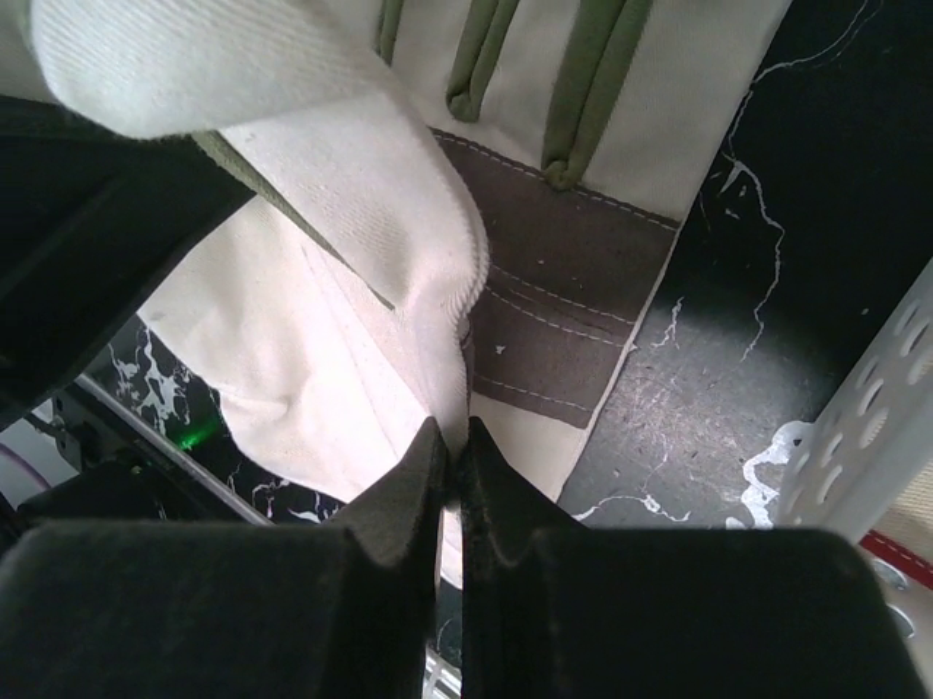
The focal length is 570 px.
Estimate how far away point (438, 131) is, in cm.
18.7
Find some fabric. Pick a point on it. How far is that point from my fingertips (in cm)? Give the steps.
Where the fingertips would meet: at (457, 431), depth ≈ 14.9 cm
Fabric: at (607, 28), depth ≈ 15.0 cm
Forward = object depth − fingertip depth = 15.0 − 14.9 = 0.1 cm
Right of the fingertips ≈ 4.0 cm
Down from the fingertips ≈ -10.7 cm
Distance = √(forward² + right² + down²) = √(0.1² + 4.0² + (-10.7)²) = 11.4 cm
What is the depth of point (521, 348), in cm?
19.5
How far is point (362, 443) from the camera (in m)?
0.20
